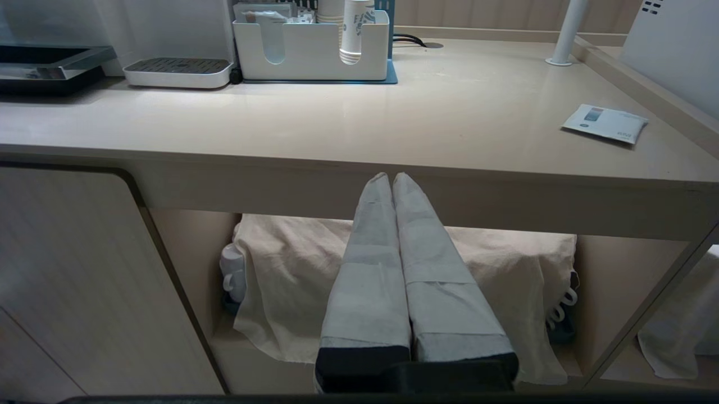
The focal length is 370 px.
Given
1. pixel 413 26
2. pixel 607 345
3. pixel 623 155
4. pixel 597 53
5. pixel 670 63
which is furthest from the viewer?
pixel 413 26

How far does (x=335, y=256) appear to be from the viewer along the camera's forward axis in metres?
0.790

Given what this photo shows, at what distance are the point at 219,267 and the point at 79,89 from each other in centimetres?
43.8

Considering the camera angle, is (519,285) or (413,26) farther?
(413,26)

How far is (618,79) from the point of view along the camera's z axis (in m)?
0.712

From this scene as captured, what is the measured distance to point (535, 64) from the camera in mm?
832

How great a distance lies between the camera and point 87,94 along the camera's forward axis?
0.645m

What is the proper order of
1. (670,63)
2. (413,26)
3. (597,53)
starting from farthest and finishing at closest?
(413,26), (597,53), (670,63)

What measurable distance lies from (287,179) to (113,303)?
1.624 ft

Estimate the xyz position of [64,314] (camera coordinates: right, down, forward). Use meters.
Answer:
(-0.618, 0.225, 0.748)

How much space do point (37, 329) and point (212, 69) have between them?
697 millimetres

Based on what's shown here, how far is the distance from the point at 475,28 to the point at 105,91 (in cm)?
89.9

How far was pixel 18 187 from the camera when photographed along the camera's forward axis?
0.541m

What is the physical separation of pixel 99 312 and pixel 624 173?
94.6cm

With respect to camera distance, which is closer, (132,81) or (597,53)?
(132,81)

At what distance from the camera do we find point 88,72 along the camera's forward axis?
66.5 centimetres

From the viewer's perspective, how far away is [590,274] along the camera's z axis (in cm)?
75.4

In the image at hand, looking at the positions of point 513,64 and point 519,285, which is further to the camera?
point 513,64

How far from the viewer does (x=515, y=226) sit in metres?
0.516

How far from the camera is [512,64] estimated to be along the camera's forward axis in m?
0.823

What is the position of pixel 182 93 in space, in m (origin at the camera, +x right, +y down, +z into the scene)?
(-0.322, -0.203, 0.650)

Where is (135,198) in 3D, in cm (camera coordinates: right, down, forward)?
(-33.5, -1.2, 53.6)

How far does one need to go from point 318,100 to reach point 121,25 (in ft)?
1.340
